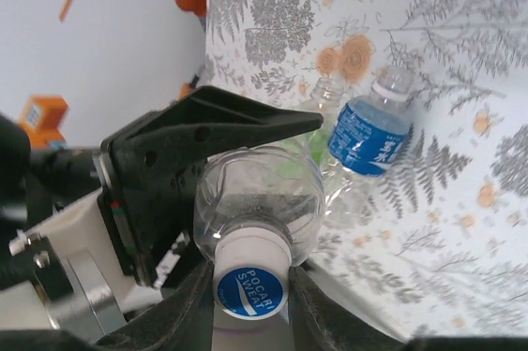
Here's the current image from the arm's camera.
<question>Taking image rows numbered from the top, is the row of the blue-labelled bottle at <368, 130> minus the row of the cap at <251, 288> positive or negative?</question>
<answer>negative</answer>
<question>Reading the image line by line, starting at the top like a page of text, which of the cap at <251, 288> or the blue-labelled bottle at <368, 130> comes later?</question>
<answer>the cap</answer>
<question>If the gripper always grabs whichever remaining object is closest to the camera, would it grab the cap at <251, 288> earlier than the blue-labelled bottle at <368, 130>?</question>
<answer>yes</answer>
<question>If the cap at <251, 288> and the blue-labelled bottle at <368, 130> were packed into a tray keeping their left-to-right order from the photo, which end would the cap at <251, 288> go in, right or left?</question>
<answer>left</answer>
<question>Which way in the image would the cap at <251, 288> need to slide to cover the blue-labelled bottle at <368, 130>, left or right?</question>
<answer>right</answer>
